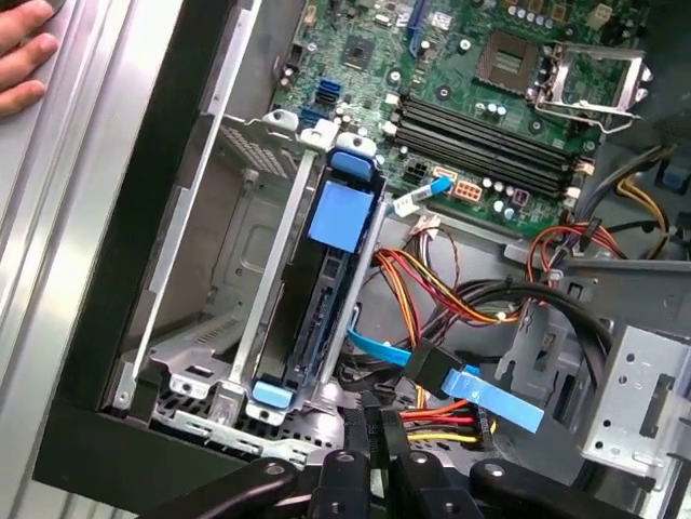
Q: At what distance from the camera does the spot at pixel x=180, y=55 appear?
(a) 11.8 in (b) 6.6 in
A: b
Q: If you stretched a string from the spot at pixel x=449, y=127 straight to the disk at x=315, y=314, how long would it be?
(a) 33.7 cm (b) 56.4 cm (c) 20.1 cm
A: c
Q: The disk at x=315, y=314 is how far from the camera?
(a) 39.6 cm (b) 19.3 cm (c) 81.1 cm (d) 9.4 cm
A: b
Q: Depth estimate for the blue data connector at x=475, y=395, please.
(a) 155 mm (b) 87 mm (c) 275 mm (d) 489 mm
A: a
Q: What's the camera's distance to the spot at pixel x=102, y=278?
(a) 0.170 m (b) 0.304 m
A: a
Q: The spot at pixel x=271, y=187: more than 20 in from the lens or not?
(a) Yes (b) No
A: b
